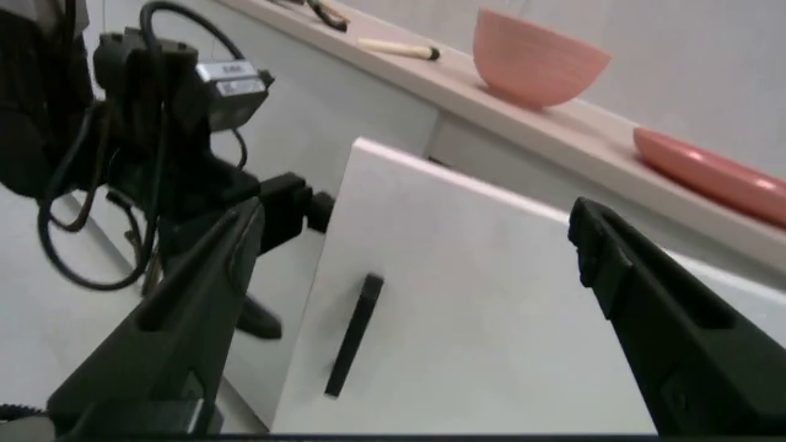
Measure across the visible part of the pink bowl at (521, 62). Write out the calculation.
Actual span ≈ 12.3 cm
Opposite edges: (473, 45), (587, 87)
Span in pixels = √((587 - 473)² + (87 - 45)²) = 121 px
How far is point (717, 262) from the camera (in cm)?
27.1
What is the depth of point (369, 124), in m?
0.439
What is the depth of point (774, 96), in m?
0.652
